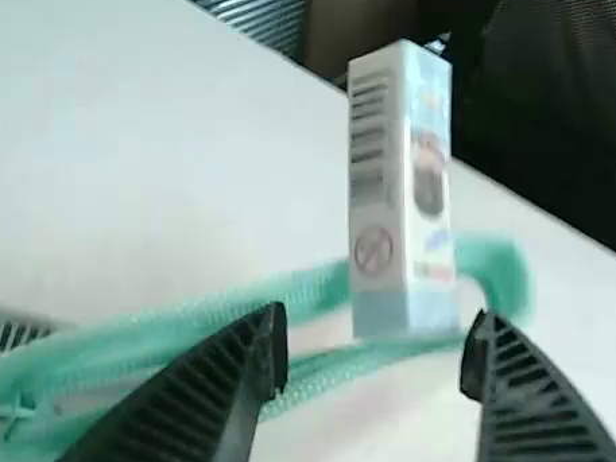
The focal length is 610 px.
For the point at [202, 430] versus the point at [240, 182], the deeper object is the point at [240, 182].
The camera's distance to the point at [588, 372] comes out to 38.7 cm.
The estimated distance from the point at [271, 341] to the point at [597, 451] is 6.4 cm.
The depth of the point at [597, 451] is 8.7 cm.
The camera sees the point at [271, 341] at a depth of 12.6 cm.
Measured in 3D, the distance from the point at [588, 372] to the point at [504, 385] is 32.5 cm.
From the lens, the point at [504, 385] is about 10.4 cm away.
